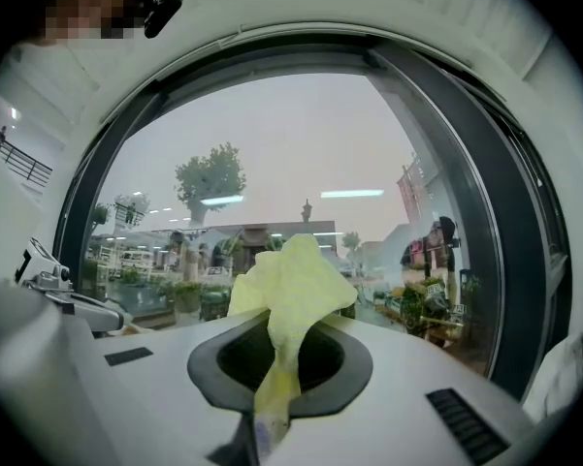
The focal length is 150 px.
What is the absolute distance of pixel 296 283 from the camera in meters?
0.077

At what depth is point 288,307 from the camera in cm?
7.5

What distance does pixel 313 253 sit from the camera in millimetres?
86

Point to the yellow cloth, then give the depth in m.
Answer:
[285, 286], 0.077 m

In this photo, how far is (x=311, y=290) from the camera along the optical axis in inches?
3.03

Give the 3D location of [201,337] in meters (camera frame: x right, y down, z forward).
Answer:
(-0.046, 0.054, 0.058)

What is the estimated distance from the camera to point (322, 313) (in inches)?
2.92

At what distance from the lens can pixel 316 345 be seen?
0.229 ft

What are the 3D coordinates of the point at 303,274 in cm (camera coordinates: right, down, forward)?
(0.6, 2.3, 7.9)

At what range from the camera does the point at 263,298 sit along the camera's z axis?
8.6 centimetres

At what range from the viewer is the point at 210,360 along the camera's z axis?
0.046 meters
